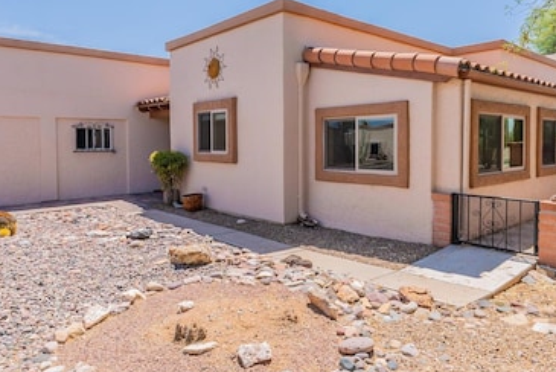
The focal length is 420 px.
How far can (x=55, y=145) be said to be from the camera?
1391cm

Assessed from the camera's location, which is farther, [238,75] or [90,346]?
[238,75]

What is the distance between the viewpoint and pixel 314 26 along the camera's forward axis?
9.72m

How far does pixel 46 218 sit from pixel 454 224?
9797 mm

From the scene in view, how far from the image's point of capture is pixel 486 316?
5.03 meters

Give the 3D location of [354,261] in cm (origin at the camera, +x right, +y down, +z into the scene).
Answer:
(129, 124, 713)

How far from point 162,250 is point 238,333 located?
375 cm

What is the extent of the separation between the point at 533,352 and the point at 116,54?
14.7 metres

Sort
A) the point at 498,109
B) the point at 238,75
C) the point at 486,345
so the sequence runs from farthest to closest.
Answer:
the point at 238,75 → the point at 498,109 → the point at 486,345

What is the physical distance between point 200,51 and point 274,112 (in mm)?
3766

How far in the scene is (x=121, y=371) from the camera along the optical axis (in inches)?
151

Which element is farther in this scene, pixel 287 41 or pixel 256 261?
pixel 287 41

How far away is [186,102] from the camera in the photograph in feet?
40.9

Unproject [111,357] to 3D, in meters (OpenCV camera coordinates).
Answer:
(-1.55, 1.58, 4.08)

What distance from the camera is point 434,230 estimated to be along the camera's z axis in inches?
306

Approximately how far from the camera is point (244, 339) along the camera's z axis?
432 centimetres

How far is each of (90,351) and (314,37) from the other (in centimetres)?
799

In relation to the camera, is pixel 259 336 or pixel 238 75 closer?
pixel 259 336

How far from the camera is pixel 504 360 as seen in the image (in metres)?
4.00

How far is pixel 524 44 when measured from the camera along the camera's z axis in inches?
311

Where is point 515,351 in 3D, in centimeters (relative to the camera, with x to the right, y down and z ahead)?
(231, 159, 416)

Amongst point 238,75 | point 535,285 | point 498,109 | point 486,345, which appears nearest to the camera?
point 486,345

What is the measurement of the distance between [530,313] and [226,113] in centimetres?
808
